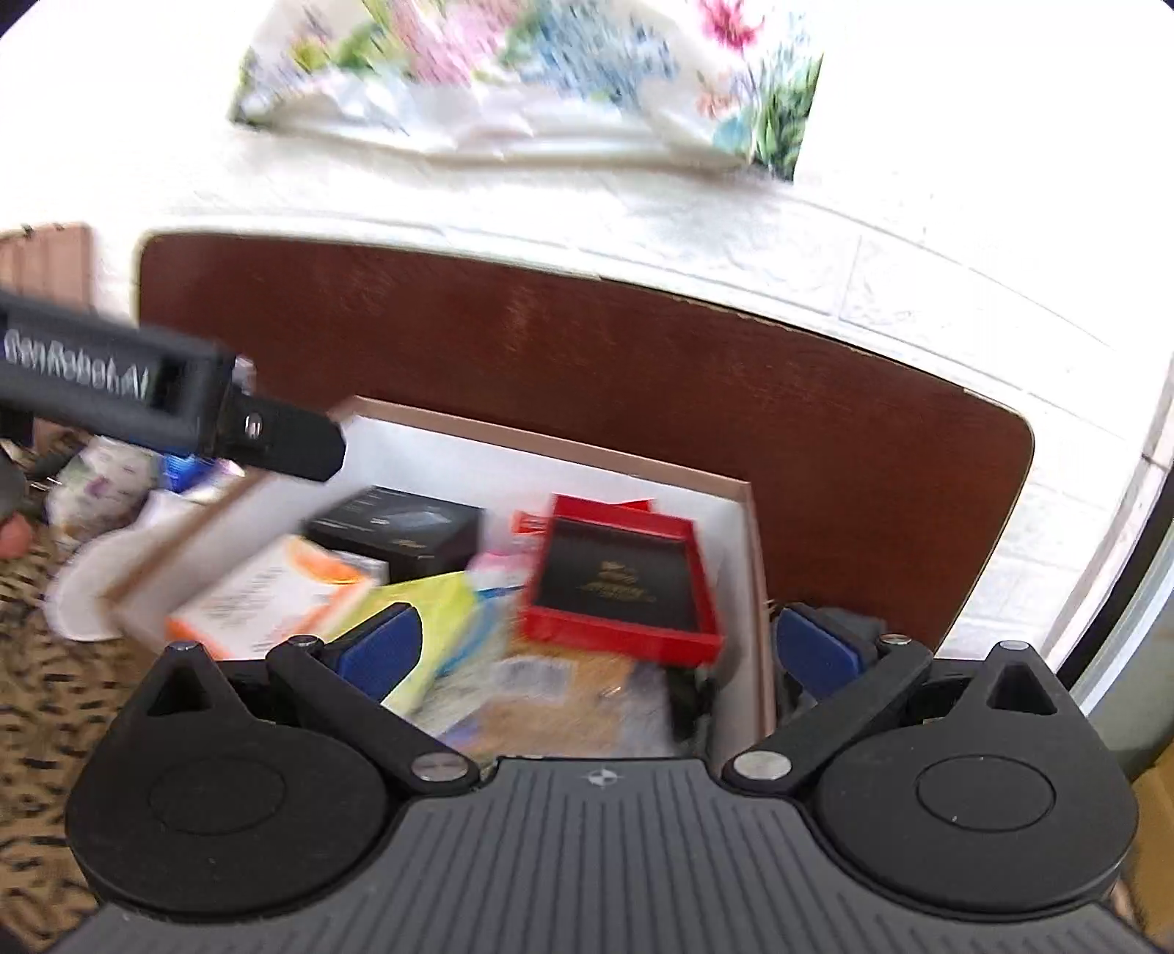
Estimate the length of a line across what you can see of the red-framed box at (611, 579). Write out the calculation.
Real size ≈ 10.1 cm
Opposite edges: (535, 566), (711, 597)
Apparent size = √((711 - 535)² + (597 - 566)²) = 179 px
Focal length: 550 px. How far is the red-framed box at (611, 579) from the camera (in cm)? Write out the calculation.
Depth = focal length × real size / apparent size = 550 × 10.1 / 179 = 31.0 cm
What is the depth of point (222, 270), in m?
0.38
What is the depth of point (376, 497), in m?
0.40
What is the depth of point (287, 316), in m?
0.39
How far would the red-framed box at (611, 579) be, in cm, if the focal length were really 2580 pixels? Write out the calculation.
Depth = focal length × real size / apparent size = 2580 × 10.1 / 179 = 145.6 cm
